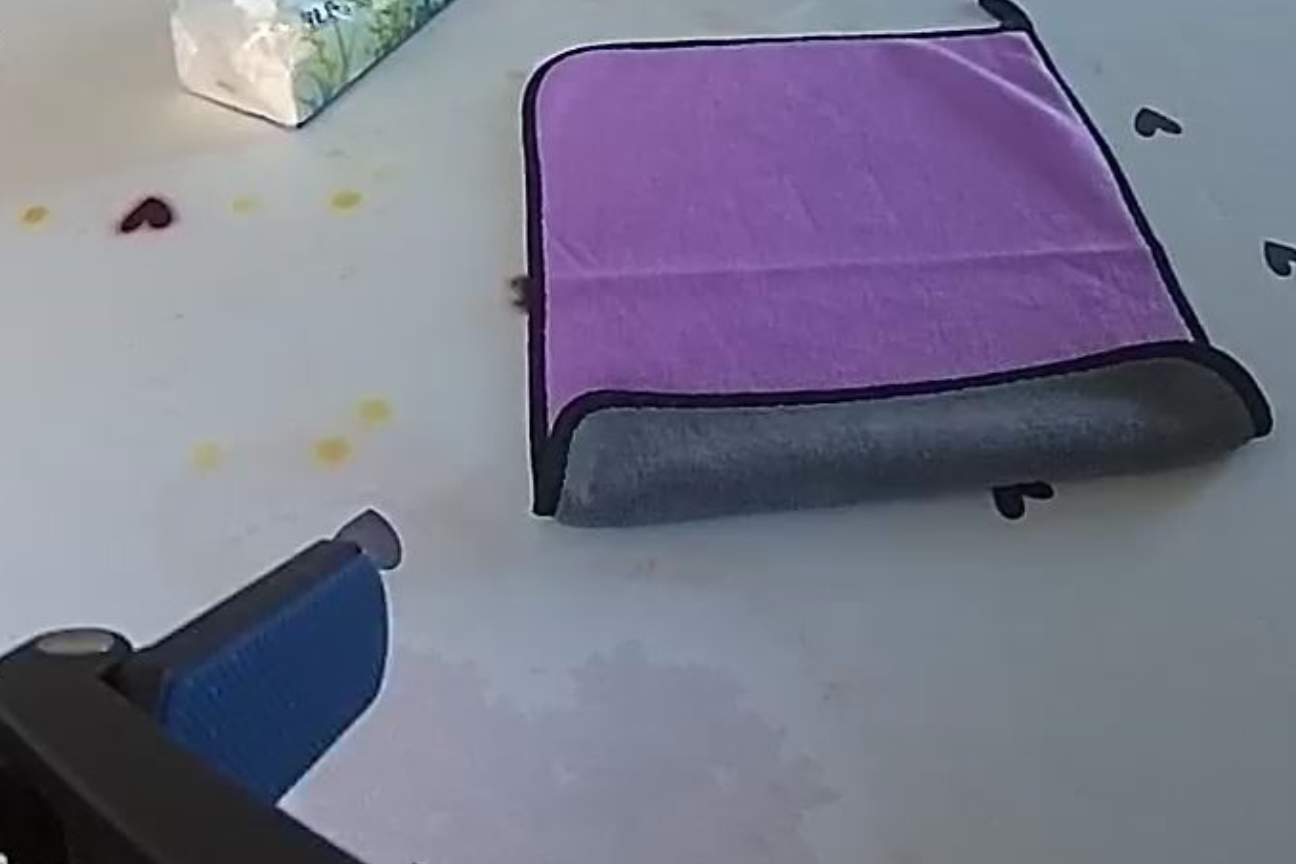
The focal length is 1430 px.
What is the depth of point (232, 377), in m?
0.557
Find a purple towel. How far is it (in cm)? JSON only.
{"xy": [813, 264], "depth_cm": 64.0}
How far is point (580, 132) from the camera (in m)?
0.696
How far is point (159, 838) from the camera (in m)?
0.071
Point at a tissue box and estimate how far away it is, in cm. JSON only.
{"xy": [270, 31], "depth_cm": 65.1}
